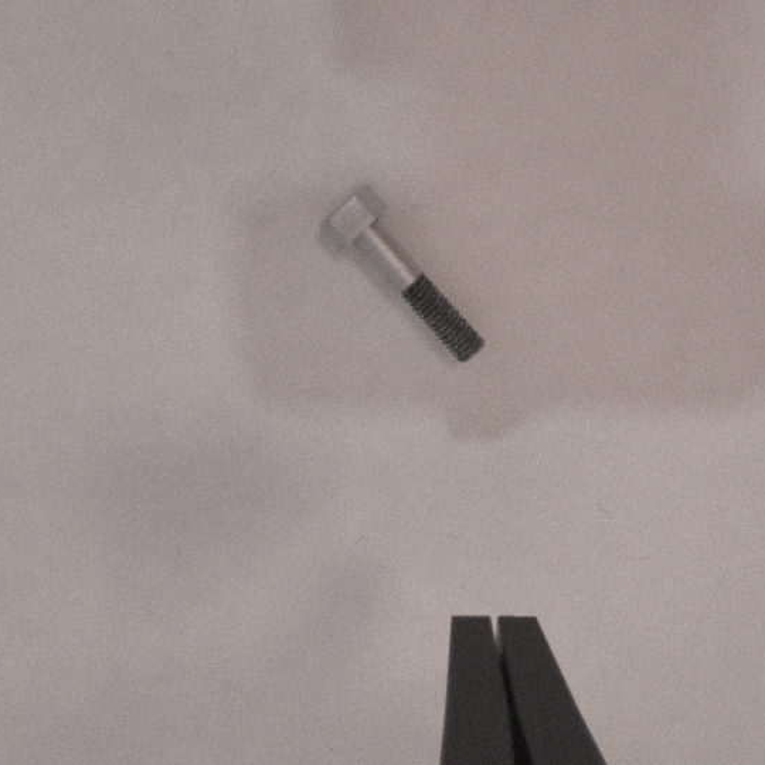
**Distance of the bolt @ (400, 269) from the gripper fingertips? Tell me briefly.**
Around 10.5 cm to the bolt @ (400, 269).

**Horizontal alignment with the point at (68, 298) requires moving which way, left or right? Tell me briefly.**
Going by the photo, left.

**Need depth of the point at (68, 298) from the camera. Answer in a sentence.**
The camera is 18.9 cm from the point at (68, 298).

